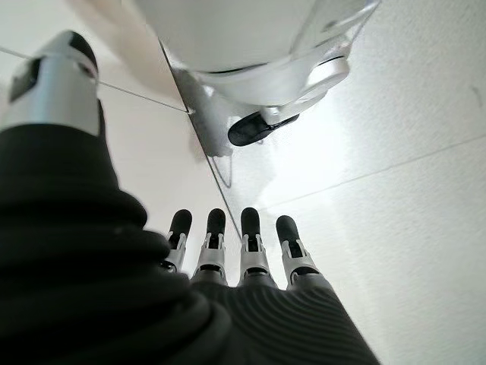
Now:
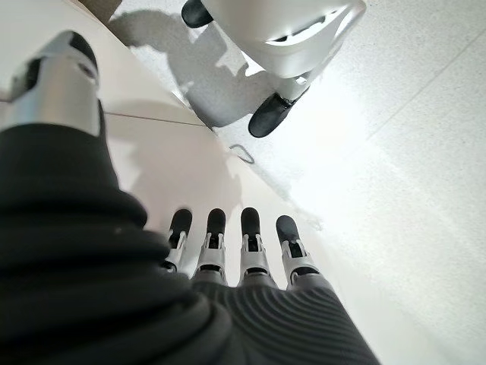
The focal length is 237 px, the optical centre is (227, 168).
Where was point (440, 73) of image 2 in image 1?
[412, 160]
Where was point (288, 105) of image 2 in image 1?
[270, 127]
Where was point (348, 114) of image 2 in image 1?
[320, 160]
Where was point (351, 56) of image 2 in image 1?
[345, 110]
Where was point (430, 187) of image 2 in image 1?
[360, 254]
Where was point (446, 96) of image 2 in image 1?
[408, 183]
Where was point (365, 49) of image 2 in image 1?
[360, 109]
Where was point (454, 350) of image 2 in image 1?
out of view
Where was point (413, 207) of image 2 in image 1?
[337, 264]
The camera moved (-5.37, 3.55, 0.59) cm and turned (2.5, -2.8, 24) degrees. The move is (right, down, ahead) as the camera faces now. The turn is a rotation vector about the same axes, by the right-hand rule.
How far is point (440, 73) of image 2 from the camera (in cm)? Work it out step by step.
Same point in image 1: (412, 160)
Lens distortion: too large to triangulate
Depth by eye ≈ 52.6 cm
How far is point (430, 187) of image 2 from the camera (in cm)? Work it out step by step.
Same point in image 1: (360, 254)
Lens distortion: too large to triangulate
Depth by eye ≈ 56.2 cm
